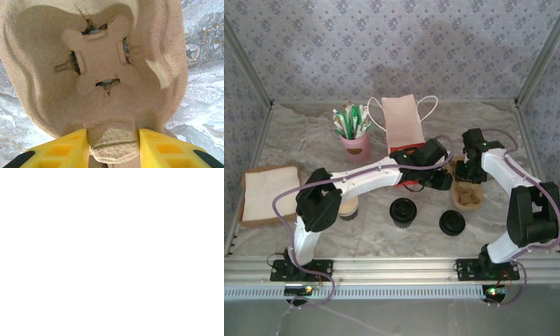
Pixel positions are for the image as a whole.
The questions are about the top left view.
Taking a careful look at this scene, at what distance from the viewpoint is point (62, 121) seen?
9.4 cm

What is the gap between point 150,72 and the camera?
3.53 inches

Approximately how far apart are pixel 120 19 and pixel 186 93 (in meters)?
0.10

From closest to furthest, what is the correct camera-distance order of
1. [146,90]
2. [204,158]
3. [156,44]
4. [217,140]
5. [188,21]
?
[204,158] → [156,44] → [146,90] → [188,21] → [217,140]

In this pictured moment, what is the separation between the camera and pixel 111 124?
86 mm

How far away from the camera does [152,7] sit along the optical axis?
7.2cm

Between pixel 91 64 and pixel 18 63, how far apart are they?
0.175 ft

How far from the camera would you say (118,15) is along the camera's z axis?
3.79 inches

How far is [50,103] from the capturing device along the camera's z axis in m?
0.09

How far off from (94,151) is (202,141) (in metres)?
0.14

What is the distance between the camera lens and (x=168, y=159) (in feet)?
0.19

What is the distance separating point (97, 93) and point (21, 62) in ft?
0.19

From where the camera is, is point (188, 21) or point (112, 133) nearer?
point (112, 133)

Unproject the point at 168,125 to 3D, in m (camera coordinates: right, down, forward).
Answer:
(0.063, 0.046, 0.154)

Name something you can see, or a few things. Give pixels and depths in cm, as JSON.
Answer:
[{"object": "carrier", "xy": [105, 70], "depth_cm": 11.8}]

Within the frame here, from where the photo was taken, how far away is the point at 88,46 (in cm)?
11.2

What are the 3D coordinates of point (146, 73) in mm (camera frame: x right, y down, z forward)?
(24, -7, 96)

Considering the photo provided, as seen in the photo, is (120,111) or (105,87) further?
(105,87)
